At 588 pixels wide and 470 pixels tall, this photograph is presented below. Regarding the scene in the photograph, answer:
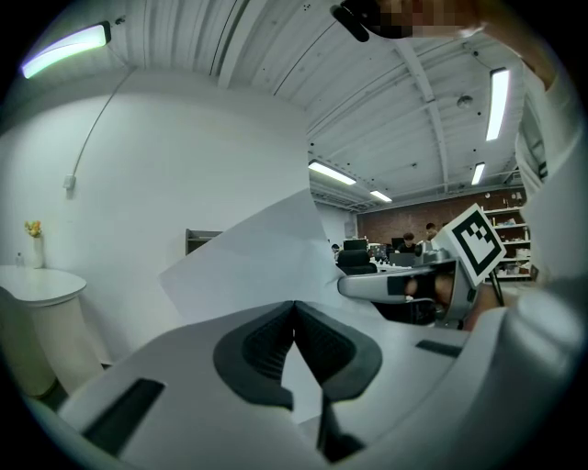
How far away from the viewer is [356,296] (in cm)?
13.9

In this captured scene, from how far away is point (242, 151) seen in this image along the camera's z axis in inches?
37.32

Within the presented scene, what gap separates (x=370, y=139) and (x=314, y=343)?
270.6cm

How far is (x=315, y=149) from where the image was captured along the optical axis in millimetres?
2212

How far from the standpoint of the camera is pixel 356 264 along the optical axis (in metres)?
1.43

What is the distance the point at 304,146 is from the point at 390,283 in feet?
5.12

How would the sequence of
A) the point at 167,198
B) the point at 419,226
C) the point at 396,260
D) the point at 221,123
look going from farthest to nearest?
the point at 419,226 → the point at 396,260 → the point at 221,123 → the point at 167,198

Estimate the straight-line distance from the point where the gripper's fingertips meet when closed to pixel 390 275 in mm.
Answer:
89

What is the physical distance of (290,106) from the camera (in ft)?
4.16

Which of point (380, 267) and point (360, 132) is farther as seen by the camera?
point (380, 267)

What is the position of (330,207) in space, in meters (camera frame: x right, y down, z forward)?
(1.320, -0.965, 4.818)

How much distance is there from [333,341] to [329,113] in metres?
2.19

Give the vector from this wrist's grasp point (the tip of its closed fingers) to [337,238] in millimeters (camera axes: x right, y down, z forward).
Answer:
(1589, 73, 4756)

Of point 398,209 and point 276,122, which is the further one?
point 398,209

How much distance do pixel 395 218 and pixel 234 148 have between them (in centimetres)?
550.8

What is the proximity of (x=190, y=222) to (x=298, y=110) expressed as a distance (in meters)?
1.67

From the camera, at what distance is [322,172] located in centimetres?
219.2

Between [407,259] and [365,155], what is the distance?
2.06 meters

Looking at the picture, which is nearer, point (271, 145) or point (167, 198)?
point (167, 198)

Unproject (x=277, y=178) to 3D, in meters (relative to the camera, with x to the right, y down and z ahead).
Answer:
(-0.131, -0.477, 1.118)

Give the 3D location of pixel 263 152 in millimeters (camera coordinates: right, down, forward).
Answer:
(-254, -691, 1052)

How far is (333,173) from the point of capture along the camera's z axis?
2.24 metres

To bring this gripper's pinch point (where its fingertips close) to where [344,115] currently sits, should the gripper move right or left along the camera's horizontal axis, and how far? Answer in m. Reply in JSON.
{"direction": "right", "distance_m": 0.664}

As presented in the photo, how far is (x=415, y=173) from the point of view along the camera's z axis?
2642mm

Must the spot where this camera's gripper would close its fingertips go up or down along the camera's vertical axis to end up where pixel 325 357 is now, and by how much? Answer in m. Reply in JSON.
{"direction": "down", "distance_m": 0.019}

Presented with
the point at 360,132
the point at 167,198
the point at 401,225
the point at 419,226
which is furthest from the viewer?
the point at 401,225

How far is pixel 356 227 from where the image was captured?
5190 mm
